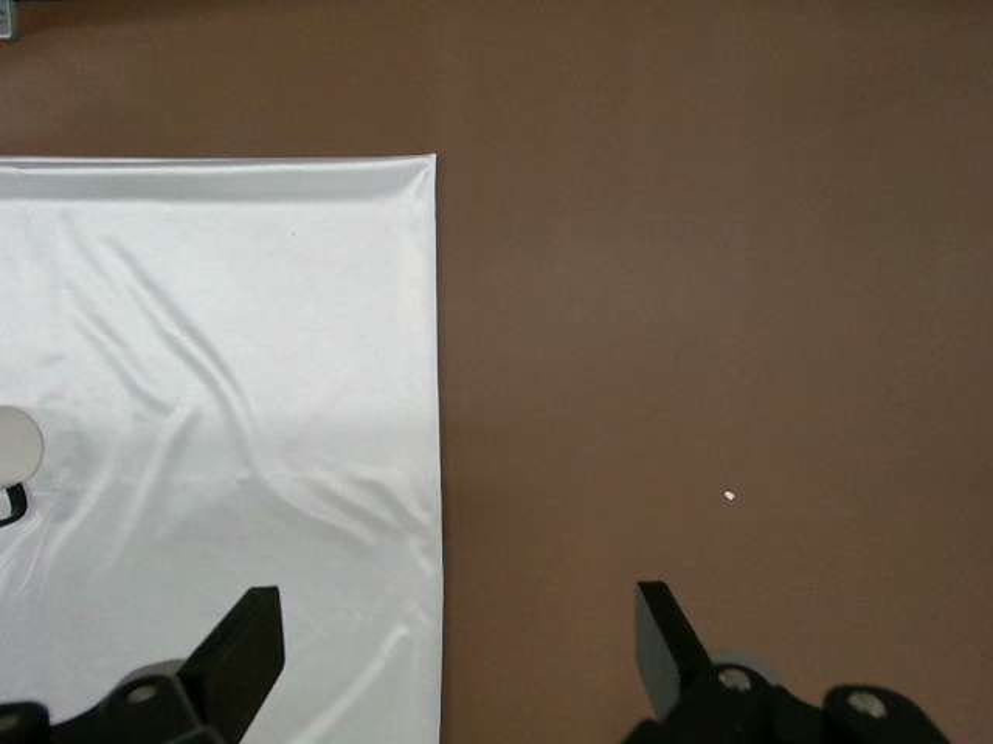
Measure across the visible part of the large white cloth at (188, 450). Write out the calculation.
Physical size ≈ 41.4 cm
Opposite edges: (47, 450), (438, 450)
Apparent size = 438 − 47 = 391 px
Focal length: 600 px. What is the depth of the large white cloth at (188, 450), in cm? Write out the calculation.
Depth = focal length × physical size / apparent size = 600 × 41.4 / 391 = 63.5 cm
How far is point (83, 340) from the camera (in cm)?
62.2
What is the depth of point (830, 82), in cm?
60.0
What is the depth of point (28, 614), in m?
0.637
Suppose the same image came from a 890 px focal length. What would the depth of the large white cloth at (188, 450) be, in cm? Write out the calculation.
Depth = focal length × physical size / apparent size = 890 × 41.4 / 391 = 94.2 cm
